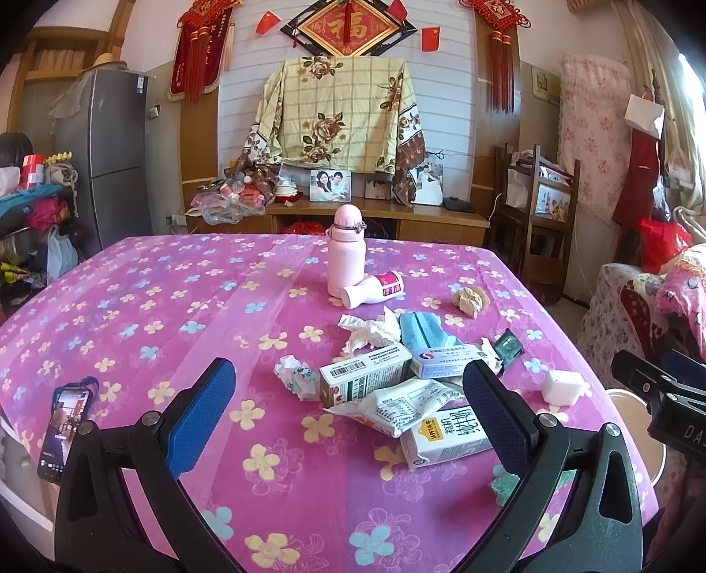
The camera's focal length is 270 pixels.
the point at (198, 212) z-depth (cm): 135.0
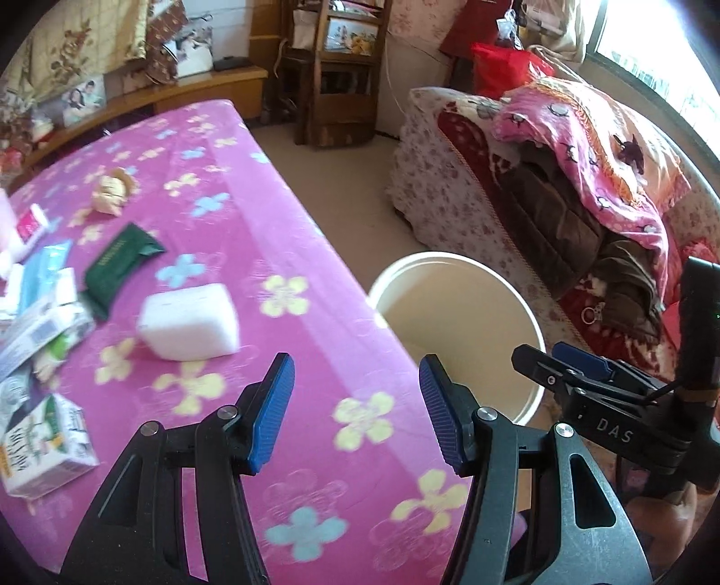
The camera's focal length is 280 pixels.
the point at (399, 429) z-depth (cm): 16.1
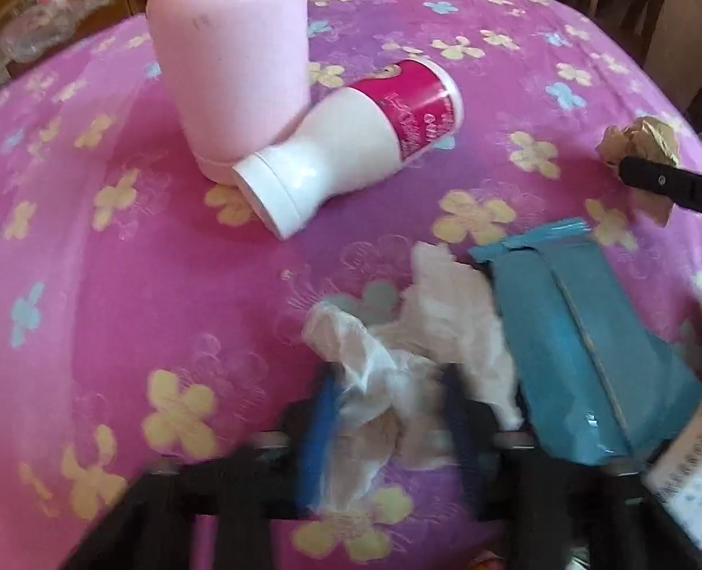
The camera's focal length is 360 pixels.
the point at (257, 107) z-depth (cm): 13.4
